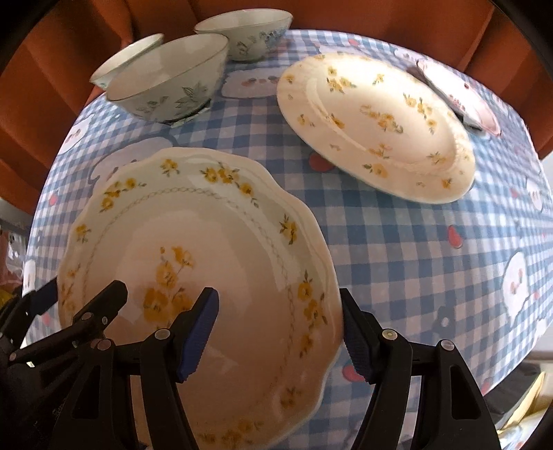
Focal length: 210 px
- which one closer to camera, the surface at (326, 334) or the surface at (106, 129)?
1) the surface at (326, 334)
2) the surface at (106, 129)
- 1
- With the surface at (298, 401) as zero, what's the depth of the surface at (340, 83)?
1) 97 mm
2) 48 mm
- 1
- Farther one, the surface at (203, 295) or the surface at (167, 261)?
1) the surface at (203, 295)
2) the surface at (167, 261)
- 2
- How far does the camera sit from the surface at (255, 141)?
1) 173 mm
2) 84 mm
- 1
